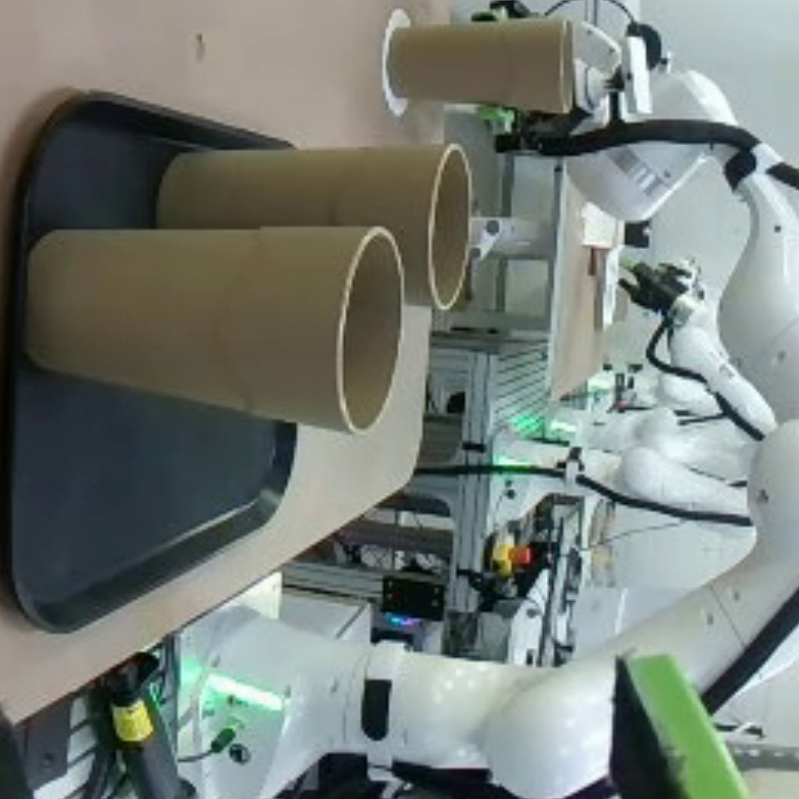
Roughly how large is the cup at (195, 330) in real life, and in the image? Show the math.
Real size ≈ 16.8 cm
Opposite edges: (26, 330), (399, 330)
Size in the image = 399 - 26 = 373 px
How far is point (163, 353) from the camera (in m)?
0.45
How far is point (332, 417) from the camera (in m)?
0.43
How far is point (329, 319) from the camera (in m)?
0.42
